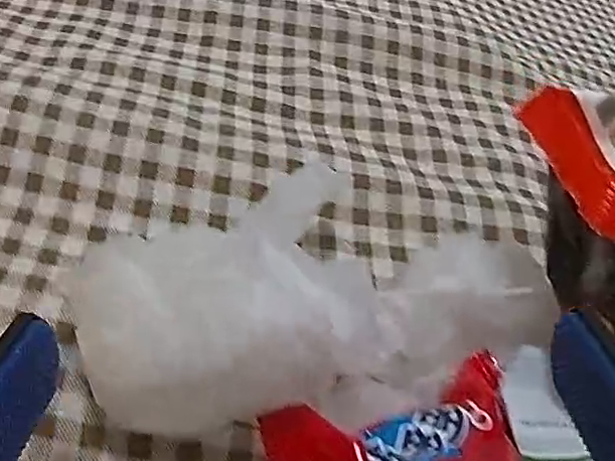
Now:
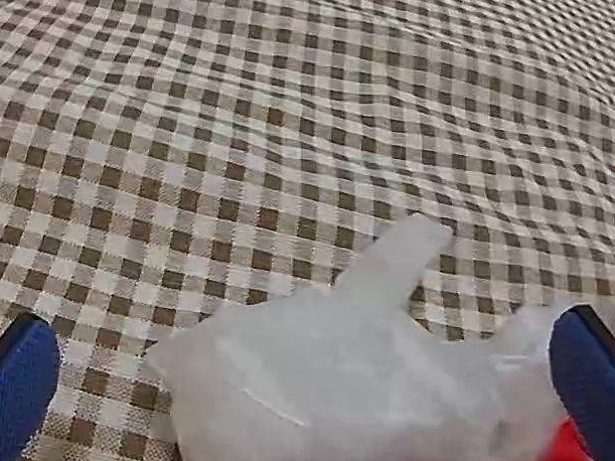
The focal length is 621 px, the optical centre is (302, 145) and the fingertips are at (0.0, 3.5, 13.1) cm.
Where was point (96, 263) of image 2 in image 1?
[28, 220]
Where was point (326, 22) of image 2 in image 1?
[253, 3]
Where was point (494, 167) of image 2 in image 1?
[412, 129]
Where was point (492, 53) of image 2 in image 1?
[417, 26]
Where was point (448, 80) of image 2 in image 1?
[370, 51]
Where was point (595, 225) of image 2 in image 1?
[514, 180]
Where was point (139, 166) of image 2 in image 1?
[68, 134]
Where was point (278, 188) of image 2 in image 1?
[196, 150]
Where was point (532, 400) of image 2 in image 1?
[432, 334]
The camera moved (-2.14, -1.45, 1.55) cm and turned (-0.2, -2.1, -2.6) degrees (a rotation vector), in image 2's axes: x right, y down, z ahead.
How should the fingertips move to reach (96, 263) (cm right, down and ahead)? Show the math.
In image 1: (28, 220)
Lens distortion: noticeable, but triangulation still works here
Corrected for the turn = (28, 220) rotated by (0.2, 2.1, 2.6) degrees = (52, 205)
Disparity in y = 205 - 263 = -58 px
Pixels from centre = 205 - 145 = 60 px
Depth = (focal length · move down - pixels from centre · move ahead) / disparity = (621 · (-1.45) - 60 · 1.55) / (-58) = (-900.45 - 93) / (-58) = -993.45 / (-58) = 17.1 cm
Right of the camera ≈ -6.0 cm
Down from the camera ≈ 3.4 cm
Offset = (right, down, depth) - fingertips = (-6.0, 3.4, 17.1) - (0.0, 3.5, 13.1) = (-6.0, -0.1, 4.0) cm
Would closing now pinch that exact spot? no
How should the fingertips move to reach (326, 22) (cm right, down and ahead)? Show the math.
In image 1: (253, 3)
Lens distortion: small
Corrected for the turn = (253, 3) rotated by (0.2, 2.1, 2.6) degrees = (282, -1)
Disparity in x = 282 - 326 = -44 px
Pixels from centre = 282 - 302 = -20 px
Depth = (focal length · move right - pixels from centre · move ahead) / disparity = (621 · (-2.14) - (-20) · 1.55) / (-44) = (-1328.94 - (-31)) / (-44) = -1297.94 / (-44) = 29.5 cm
Right of the camera = (x - centre x) · depth / focal length = (326 - 302) · 29.5 / 621 = 1.1 cm
Down from the camera = (y - centre y) · depth / focal length = (22 - 145) · 29.5 / 621 = -5.8 cm
Offset = (right, down, depth) - fingertips = (1.1, -5.8, 29.5) - (0.0, 3.5, 13.1) = (1.1, -9.3, 16.4) cm
Would closing now pinch that exact spot? no
